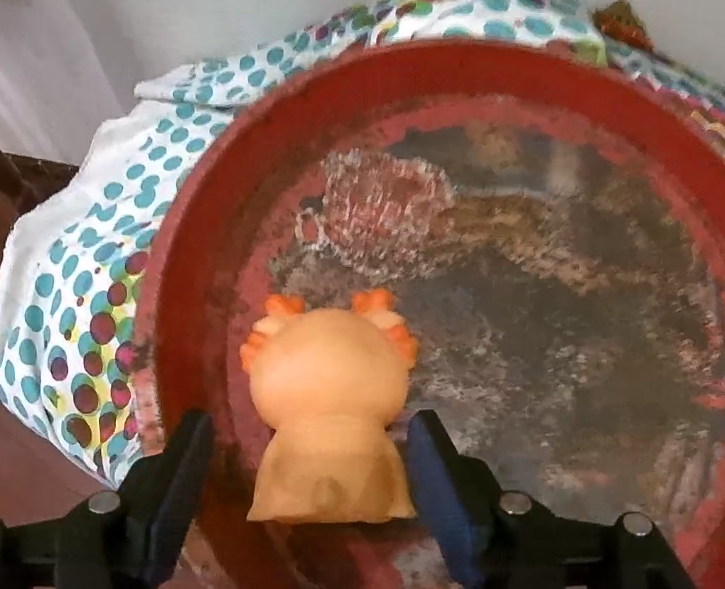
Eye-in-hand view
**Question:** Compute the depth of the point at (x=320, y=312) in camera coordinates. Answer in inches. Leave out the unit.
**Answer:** 5.5

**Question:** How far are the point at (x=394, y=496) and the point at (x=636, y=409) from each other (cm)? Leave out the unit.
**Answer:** 12.0

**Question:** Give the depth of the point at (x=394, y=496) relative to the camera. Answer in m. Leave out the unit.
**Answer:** 0.114

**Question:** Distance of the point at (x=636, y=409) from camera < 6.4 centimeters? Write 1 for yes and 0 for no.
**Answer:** 0

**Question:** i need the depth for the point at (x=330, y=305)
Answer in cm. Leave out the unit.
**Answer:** 18.4

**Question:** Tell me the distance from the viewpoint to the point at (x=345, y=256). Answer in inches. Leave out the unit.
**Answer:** 7.7

